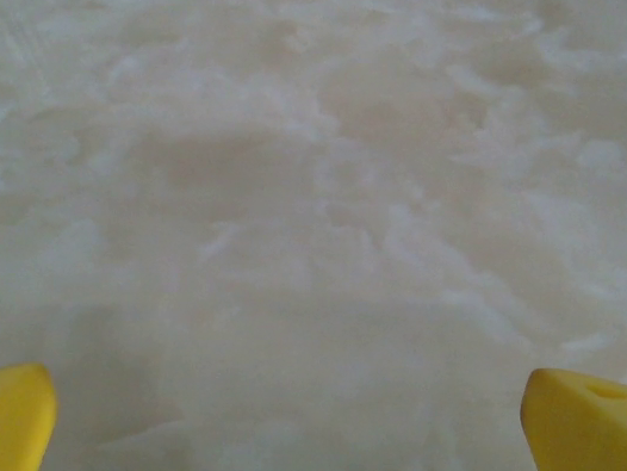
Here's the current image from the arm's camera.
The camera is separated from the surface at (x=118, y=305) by 5.7 in.
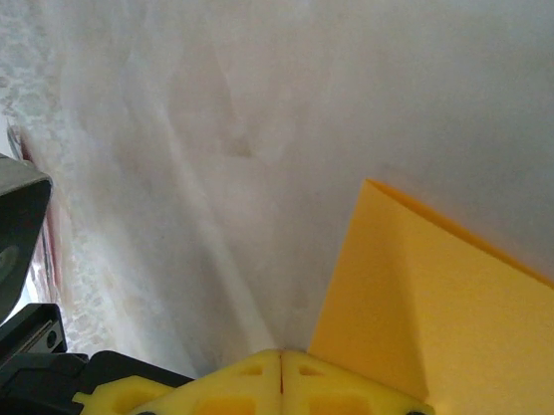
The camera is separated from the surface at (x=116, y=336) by 8.6 in.
